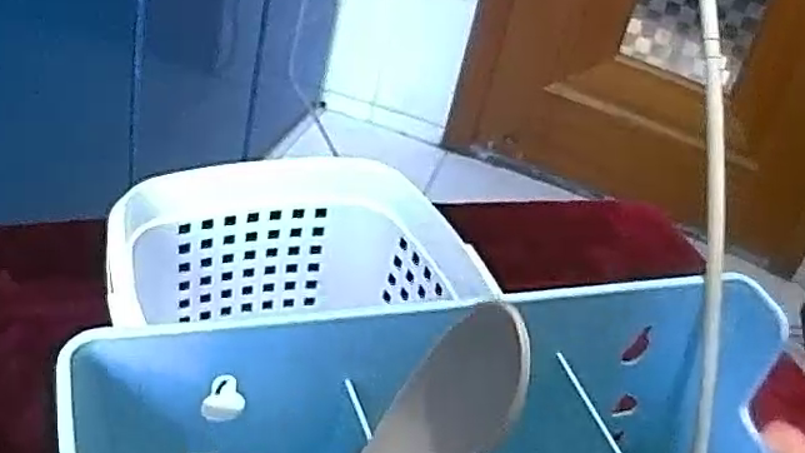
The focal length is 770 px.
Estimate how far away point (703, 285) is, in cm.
21.0
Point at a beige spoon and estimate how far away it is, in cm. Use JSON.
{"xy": [429, 409], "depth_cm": 14.3}
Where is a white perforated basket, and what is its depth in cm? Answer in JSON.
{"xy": [269, 237], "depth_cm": 32.9}
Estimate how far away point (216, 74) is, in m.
1.138
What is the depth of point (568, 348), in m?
0.207
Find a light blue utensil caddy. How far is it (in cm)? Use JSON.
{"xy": [316, 423], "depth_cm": 19.3}
